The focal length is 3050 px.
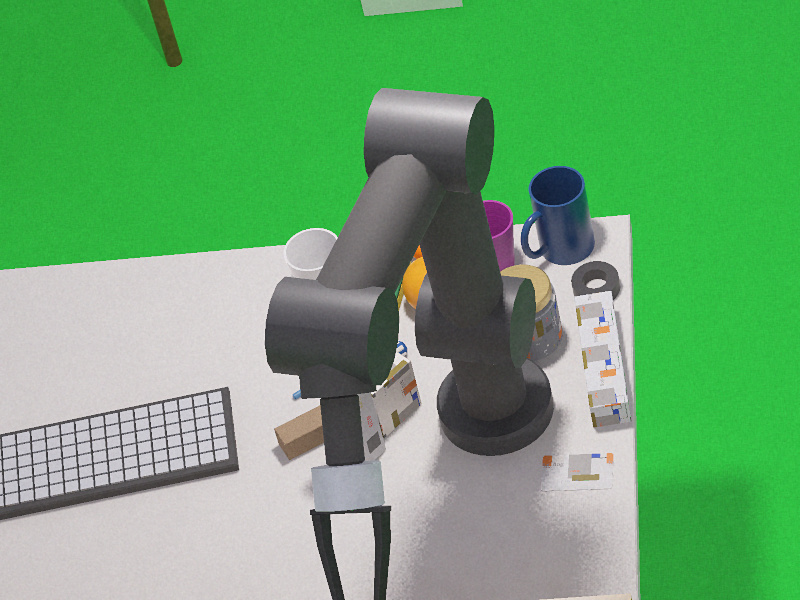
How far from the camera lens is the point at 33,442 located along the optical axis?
382.1cm

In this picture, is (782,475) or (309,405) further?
(782,475)

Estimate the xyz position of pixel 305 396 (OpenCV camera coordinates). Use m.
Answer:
(-0.102, 0.105, 3.302)

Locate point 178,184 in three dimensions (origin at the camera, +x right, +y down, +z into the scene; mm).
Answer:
(-367, -191, 5045)

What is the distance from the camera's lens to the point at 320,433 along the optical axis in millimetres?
3749

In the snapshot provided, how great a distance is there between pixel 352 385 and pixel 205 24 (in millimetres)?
2109

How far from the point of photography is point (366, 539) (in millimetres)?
3654

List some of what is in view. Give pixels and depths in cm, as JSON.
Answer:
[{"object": "box", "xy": [396, 395], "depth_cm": 372.8}]

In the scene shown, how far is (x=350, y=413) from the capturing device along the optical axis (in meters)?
3.30

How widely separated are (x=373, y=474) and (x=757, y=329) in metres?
1.46

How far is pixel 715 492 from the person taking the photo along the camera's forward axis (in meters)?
4.44

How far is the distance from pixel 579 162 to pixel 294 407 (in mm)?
1245

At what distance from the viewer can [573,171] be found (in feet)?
12.62

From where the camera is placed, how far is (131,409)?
383.4 cm

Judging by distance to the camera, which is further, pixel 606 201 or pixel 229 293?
pixel 606 201

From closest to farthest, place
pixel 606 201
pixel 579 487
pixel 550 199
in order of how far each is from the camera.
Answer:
pixel 579 487 → pixel 550 199 → pixel 606 201

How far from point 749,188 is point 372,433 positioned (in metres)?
1.31

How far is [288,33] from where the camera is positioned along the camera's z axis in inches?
206.43
